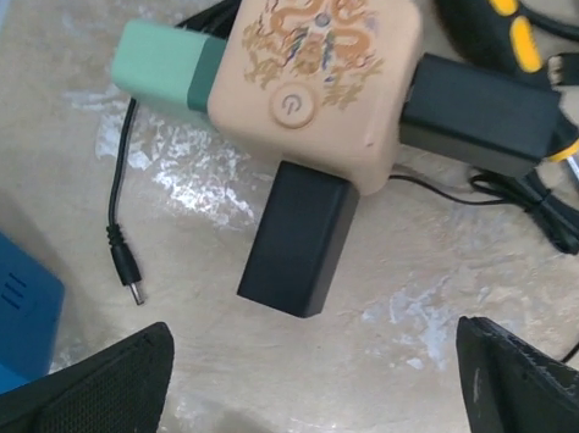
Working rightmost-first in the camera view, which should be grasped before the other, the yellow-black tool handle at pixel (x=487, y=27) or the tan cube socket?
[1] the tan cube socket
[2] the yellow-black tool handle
2
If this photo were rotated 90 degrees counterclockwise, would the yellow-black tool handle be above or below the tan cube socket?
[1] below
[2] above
2
